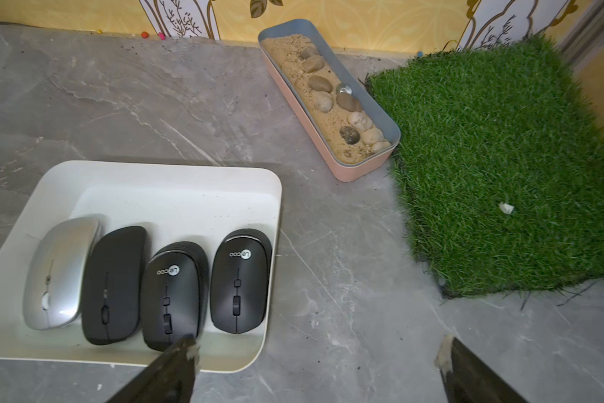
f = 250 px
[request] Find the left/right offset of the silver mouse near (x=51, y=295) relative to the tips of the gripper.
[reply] My estimate is 27.0 centimeters to the left.
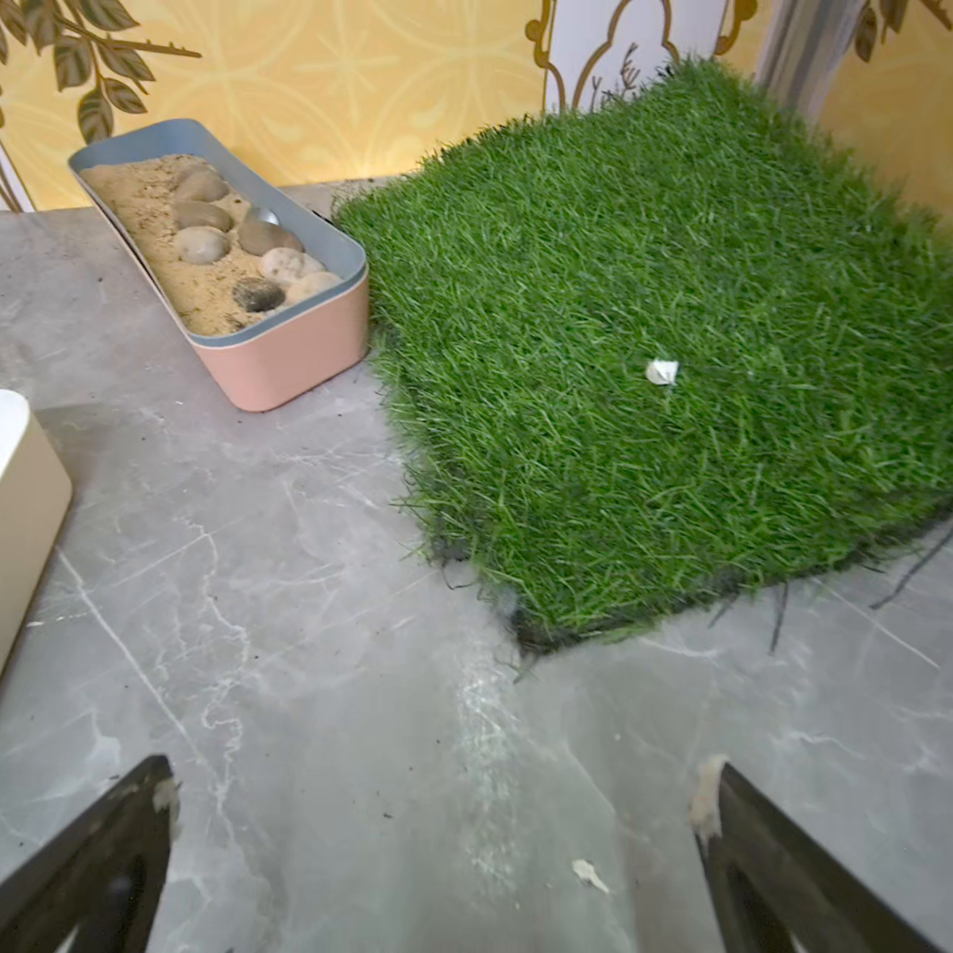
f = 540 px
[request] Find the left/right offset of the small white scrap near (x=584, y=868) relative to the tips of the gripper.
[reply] My estimate is 4.2 centimeters to the right.
